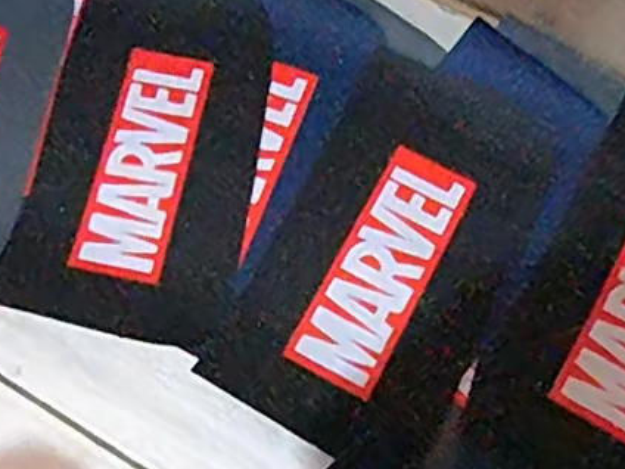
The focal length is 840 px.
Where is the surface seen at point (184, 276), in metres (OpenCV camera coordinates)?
(-0.083, 0.027, 0.544)

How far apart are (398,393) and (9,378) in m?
0.24

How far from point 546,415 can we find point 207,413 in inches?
8.28

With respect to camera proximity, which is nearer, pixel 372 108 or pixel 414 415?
pixel 414 415

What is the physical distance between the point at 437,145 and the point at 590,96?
112mm

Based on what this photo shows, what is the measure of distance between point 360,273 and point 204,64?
0.624 ft

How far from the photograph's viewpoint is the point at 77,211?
55.2cm

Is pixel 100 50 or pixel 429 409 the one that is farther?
pixel 100 50

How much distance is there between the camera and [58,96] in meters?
0.58

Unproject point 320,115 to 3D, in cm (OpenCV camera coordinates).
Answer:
(0.5, -8.4, 59.2)

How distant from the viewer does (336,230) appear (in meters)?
0.56

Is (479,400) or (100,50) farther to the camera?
(100,50)

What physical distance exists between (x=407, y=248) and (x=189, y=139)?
0.17m

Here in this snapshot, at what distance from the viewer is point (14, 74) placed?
0.59 metres

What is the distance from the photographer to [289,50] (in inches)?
23.83

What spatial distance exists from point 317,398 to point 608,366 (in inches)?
7.34

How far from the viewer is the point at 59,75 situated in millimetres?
587

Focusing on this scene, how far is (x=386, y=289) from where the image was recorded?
552mm

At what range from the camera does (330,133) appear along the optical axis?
0.59 metres

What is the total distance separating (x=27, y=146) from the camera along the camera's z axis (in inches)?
22.25

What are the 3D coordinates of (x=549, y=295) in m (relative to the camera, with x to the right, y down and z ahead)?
(0.154, 0.040, 0.556)
